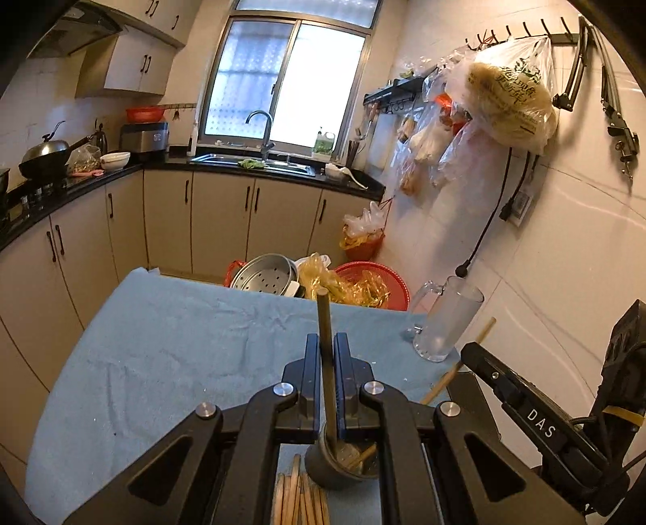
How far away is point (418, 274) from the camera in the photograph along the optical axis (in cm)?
86.9

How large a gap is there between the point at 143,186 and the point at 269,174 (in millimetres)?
794

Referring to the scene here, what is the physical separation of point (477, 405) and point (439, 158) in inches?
29.63

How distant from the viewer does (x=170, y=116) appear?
1.305 metres

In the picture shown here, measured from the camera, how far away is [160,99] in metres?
1.213

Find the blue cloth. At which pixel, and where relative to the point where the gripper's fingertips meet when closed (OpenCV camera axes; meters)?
(162, 347), offset (-0.235, 0.068, 0.167)

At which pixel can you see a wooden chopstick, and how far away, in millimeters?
(325, 339), 109 millimeters

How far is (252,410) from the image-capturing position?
6.6cm

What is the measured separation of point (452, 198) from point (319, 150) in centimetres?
125.5

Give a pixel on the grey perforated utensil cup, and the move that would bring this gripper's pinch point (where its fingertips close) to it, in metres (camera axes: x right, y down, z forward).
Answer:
[339, 469], offset (0.014, 0.120, 0.026)

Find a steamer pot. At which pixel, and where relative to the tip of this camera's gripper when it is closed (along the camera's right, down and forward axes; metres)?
(263, 279), offset (-0.206, -0.029, 0.708)

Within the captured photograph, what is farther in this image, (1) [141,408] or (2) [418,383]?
(2) [418,383]

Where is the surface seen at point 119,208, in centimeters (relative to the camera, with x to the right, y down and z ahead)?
(-106.7, -36.3, 93.7)

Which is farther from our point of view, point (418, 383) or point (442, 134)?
point (442, 134)

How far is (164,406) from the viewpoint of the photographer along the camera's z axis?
0.750 ft

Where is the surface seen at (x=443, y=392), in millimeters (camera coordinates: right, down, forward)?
(206, 197, 357)

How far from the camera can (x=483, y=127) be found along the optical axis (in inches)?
15.61

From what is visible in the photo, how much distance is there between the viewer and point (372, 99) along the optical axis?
1.274 metres

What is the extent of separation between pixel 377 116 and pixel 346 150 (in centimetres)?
35.4

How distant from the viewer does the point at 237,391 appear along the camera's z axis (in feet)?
0.937

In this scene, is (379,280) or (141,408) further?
(379,280)
